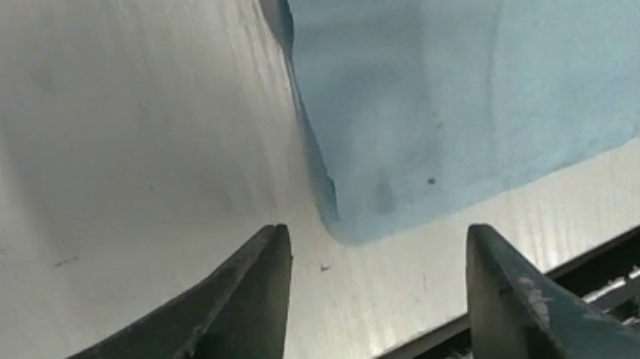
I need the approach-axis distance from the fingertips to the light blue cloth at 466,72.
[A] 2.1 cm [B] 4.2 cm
B
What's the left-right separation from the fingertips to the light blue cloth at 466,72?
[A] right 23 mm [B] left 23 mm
A
